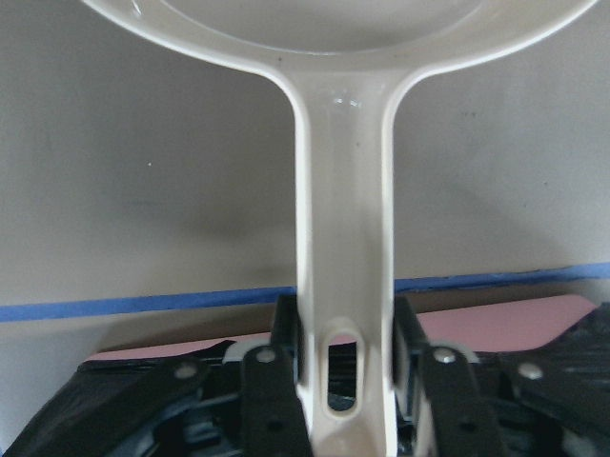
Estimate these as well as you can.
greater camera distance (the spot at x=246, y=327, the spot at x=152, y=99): The spot at x=246, y=327.
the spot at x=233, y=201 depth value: 22.2 cm.
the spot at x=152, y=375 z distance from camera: 10.1 cm.
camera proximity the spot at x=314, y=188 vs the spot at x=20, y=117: The spot at x=314, y=188.
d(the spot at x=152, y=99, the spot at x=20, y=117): 6.2 cm.
